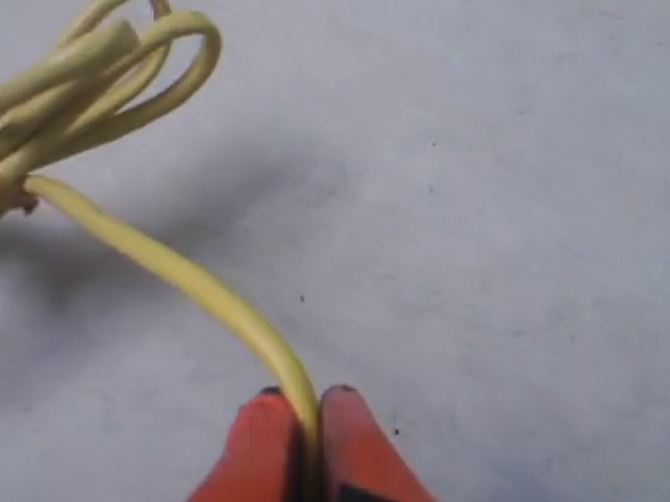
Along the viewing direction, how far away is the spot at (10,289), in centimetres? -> 19.8 centimetres.
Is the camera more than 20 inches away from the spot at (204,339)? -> no
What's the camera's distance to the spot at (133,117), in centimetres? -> The depth is 14.0 centimetres.
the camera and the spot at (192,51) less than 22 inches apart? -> yes
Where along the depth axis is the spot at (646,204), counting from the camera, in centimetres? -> Somewhere near 23.4 centimetres.
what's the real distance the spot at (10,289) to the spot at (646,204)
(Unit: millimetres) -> 199 millimetres or so.
